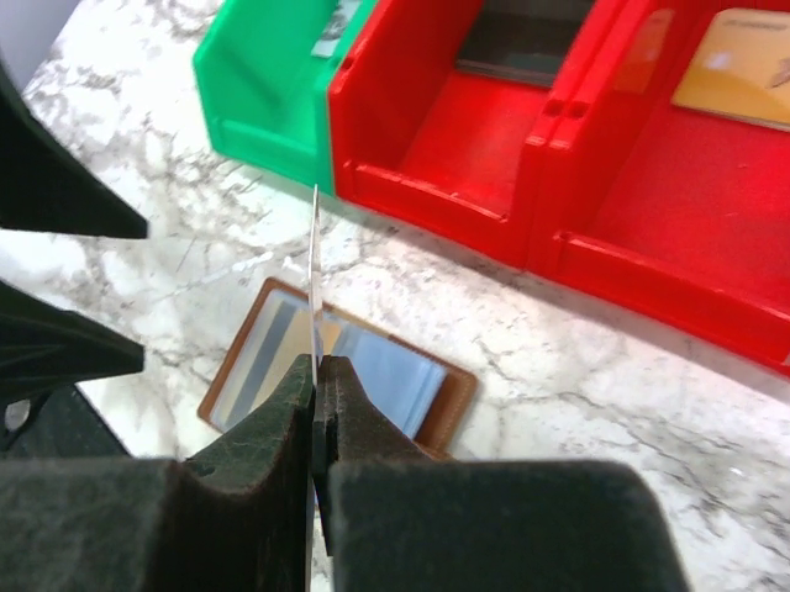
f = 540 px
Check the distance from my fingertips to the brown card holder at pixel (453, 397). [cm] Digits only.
13.4
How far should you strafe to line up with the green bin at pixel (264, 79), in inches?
left 1.9
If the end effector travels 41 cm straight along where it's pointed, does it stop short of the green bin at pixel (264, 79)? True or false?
False
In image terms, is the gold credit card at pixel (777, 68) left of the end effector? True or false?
False
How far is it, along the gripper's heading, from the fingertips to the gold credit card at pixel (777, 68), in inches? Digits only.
6.1
